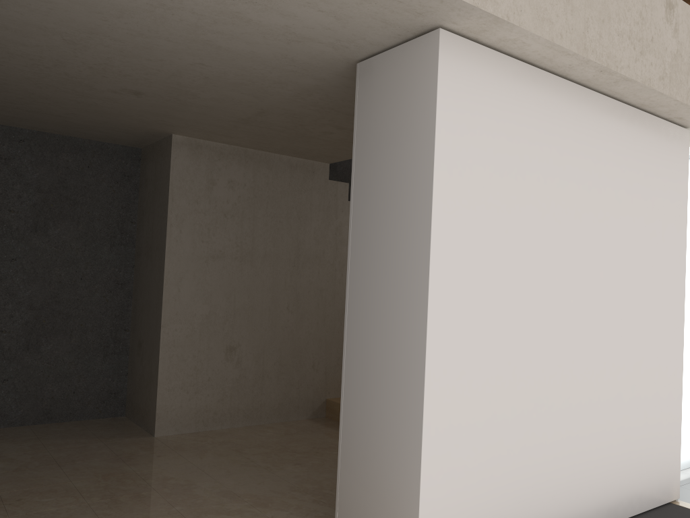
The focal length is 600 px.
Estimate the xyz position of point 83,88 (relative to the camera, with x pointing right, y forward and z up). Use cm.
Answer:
(-167, 382, 109)

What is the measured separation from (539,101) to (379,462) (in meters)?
1.96

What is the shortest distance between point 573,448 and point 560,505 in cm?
30

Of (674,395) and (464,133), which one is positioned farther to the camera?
(674,395)

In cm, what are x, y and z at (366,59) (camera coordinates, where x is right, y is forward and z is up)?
(11, 309, 103)

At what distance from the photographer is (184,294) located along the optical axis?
198 inches

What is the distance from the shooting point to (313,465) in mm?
4349

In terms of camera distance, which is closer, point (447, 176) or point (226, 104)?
point (447, 176)

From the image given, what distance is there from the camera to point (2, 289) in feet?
16.2

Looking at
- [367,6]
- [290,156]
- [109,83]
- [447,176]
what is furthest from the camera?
[290,156]

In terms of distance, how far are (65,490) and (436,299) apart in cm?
263

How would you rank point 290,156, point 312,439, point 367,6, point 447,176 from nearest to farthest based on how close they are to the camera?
point 367,6
point 447,176
point 312,439
point 290,156

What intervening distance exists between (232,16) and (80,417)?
4062 mm

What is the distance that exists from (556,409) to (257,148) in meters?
3.42

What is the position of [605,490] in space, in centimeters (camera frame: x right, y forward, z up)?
(150, 343, -133)

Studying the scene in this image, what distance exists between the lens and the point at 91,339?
17.5 feet

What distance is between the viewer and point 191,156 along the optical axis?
16.6 ft

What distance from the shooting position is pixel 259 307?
5.46 meters

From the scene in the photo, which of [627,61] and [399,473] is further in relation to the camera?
[627,61]

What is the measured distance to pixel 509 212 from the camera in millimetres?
2917

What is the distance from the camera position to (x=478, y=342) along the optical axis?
279 cm

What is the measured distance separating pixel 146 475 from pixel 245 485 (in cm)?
68

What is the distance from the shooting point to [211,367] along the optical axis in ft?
17.0
